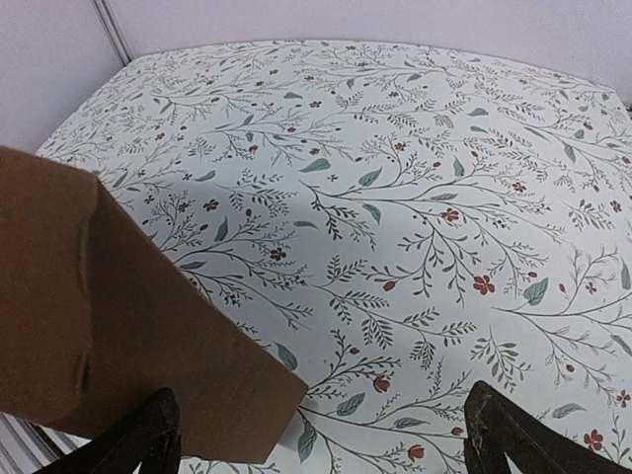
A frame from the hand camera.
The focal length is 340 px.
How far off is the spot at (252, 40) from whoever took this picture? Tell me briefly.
624 mm, roughly.
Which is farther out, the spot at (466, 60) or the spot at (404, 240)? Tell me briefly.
I'd go with the spot at (466, 60).
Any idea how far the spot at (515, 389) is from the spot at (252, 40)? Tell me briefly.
Close to 731 mm.
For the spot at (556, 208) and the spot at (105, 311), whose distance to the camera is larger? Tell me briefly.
Looks like the spot at (556, 208).
